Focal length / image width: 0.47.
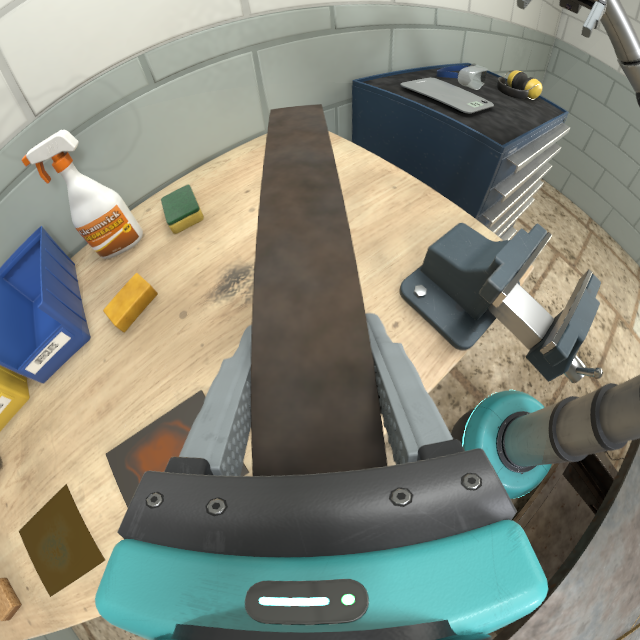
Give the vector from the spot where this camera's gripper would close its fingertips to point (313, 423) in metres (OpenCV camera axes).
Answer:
(0.002, 0.032, -0.059)

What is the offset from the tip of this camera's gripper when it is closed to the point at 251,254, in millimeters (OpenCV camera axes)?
(-102, -109, 286)

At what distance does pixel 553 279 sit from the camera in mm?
1437

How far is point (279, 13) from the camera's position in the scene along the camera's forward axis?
0.400 m

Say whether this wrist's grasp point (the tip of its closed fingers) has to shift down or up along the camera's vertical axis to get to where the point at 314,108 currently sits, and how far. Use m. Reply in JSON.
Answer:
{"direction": "up", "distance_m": 0.205}

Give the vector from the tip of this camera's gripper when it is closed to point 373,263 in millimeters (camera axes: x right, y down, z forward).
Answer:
(82, -89, 264)

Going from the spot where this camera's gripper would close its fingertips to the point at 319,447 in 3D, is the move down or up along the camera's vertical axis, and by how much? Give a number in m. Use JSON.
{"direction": "down", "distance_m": 0.040}

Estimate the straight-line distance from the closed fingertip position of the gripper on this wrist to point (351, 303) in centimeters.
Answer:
4.2

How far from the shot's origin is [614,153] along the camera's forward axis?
1.188 m

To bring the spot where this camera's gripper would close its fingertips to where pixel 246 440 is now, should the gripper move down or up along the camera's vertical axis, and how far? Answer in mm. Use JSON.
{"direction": "down", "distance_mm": 36}

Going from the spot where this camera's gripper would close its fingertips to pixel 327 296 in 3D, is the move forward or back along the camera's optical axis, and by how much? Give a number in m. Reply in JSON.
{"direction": "back", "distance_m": 0.033}

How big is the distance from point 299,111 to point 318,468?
0.280 meters

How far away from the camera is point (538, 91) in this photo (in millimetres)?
625

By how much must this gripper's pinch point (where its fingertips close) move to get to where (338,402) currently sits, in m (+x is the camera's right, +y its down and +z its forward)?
(0.011, 0.024, -0.056)

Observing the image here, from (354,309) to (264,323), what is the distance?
0.130ft

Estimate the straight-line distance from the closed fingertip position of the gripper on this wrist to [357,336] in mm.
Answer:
48

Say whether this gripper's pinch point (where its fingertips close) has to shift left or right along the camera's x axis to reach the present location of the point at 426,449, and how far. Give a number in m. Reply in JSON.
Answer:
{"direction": "right", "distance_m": 0.032}

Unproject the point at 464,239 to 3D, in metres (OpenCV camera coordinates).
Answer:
(0.188, -0.105, 0.355)

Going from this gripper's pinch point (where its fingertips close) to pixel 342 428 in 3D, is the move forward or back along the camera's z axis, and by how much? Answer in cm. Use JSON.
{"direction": "back", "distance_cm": 6.1}
